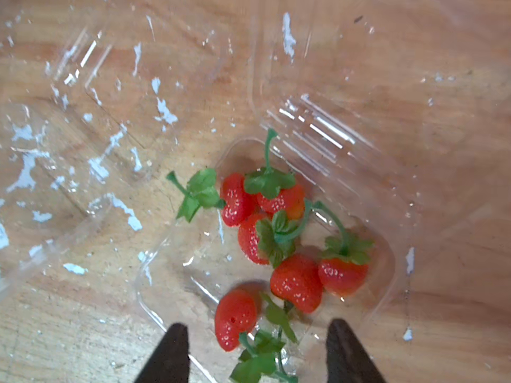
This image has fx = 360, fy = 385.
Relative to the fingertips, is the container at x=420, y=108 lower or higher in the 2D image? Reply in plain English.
In the 2D image, the container at x=420, y=108 appears higher than the fingertips.
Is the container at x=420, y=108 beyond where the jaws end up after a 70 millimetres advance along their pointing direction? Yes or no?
yes
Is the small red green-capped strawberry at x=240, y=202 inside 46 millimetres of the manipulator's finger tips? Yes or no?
no
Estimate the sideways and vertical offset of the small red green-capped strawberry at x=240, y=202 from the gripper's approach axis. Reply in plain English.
Go 12 millimetres to the left and 24 millimetres down.
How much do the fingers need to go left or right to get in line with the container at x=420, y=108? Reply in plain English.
About 88 millimetres to the right.
